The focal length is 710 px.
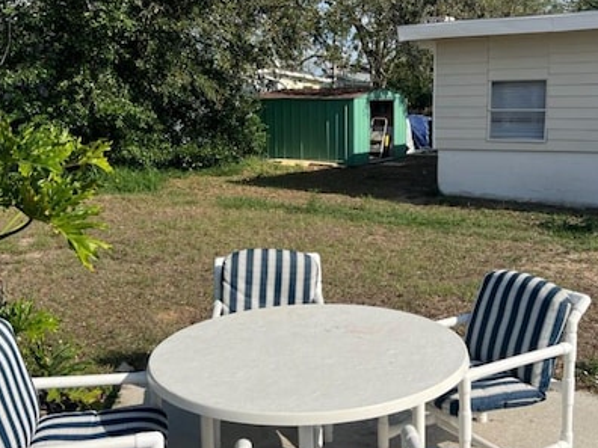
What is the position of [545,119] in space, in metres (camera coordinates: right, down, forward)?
(3.91, -1.65, 11.03)

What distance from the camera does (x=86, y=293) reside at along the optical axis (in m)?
6.59

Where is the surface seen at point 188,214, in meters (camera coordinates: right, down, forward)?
(-1.61, -0.14, 10.47)

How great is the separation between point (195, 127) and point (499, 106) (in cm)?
695

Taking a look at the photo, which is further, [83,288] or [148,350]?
[83,288]

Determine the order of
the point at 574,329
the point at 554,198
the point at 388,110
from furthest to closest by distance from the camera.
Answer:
the point at 388,110 > the point at 554,198 > the point at 574,329

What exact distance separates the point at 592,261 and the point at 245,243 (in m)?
3.92

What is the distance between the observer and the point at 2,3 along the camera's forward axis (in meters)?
13.3

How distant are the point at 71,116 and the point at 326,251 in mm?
7551

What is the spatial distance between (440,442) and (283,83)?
68.3 ft

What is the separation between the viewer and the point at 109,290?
667cm

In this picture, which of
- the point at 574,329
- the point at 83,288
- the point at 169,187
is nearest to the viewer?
the point at 574,329

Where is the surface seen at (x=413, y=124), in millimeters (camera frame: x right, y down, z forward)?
(3682, -3218, 22721)

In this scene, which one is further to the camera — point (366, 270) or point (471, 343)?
point (366, 270)

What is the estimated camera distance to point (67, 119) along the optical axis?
13.7 m

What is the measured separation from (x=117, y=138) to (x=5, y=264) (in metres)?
6.94

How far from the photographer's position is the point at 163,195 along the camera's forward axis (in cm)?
1240

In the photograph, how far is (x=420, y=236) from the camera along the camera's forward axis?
885 cm

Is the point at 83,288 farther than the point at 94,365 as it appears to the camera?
Yes

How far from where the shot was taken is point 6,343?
287cm

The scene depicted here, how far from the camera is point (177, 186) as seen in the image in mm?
13451

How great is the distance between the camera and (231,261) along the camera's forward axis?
4.21 m

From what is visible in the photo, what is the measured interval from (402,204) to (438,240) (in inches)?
110
